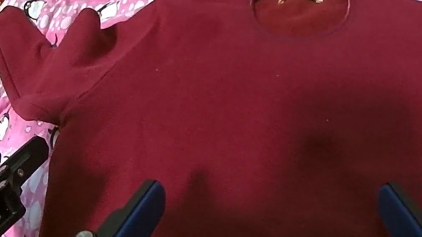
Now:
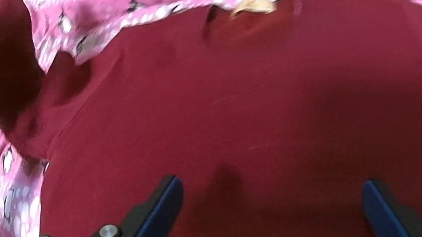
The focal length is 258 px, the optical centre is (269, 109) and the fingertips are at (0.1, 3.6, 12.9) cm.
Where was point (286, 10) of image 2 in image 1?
[333, 3]
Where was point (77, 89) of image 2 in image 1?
[100, 54]
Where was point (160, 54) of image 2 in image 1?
[203, 27]
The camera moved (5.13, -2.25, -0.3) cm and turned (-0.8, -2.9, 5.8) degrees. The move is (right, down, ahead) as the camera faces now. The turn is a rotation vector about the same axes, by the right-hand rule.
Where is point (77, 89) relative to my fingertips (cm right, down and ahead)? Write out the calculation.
Same point in image 1: (100, 54)
Lens distortion: too large to triangulate
Depth ≈ 23.3 cm
Right of the camera ≈ -21.8 cm
Down from the camera ≈ -2.2 cm
Offset = (right, down, depth) - fingertips = (-21.8, -2.2, 23.3) - (0.1, 3.6, 12.9) = (-21.9, -5.8, 10.4) cm
Would the fingertips close on that exact spot? no
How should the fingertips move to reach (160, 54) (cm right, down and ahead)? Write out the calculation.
Same point in image 1: (203, 27)
Lens distortion: too large to triangulate
Depth ≈ 23.7 cm
Right of the camera ≈ -10.9 cm
Down from the camera ≈ -5.4 cm
Offset = (right, down, depth) - fingertips = (-10.9, -5.4, 23.7) - (0.1, 3.6, 12.9) = (-11.0, -9.0, 10.8) cm
Would the fingertips close on that exact spot? no
